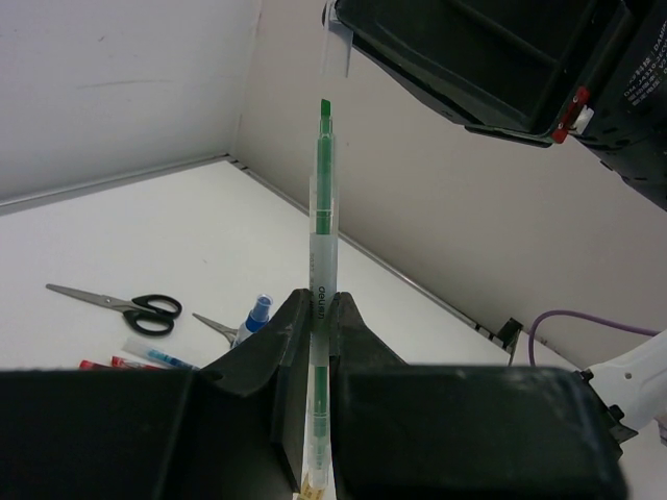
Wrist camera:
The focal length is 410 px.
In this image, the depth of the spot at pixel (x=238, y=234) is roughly 70 cm.
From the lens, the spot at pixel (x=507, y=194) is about 71 cm away.
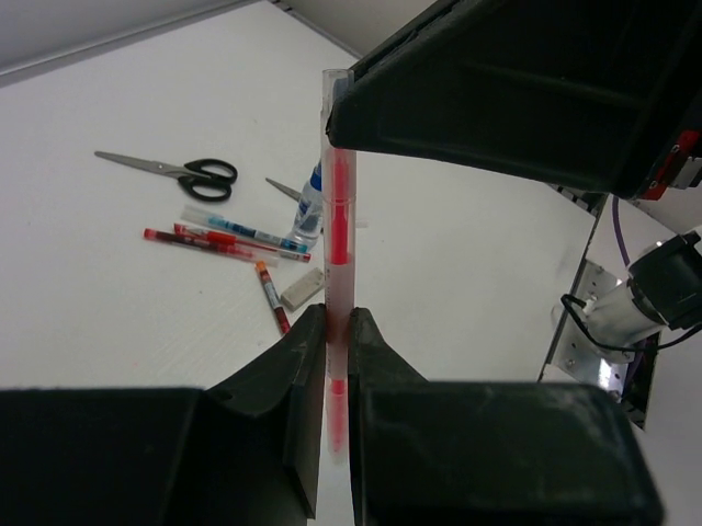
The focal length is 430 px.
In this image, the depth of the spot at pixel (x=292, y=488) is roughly 7 cm.
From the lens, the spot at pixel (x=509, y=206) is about 64 cm away.
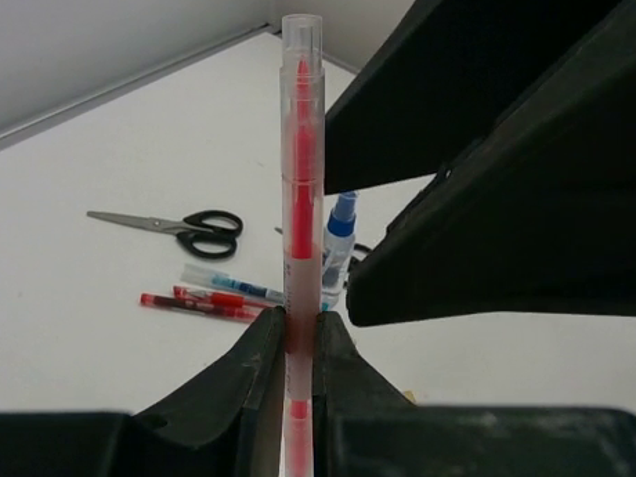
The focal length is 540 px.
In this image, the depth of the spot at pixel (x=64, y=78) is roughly 70 cm.
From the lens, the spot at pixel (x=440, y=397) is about 46 cm away.
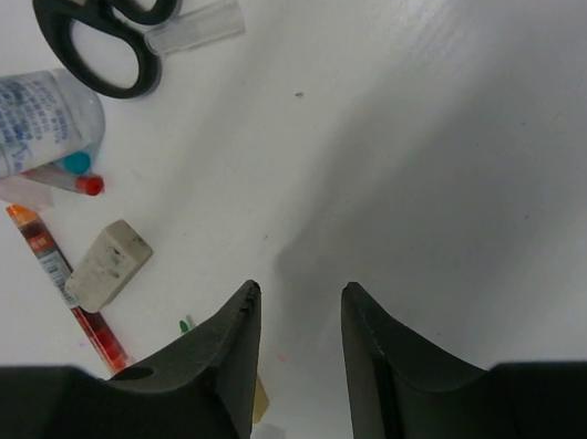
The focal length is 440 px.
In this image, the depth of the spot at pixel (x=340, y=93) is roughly 13 cm.
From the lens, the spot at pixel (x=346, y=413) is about 19 cm away.
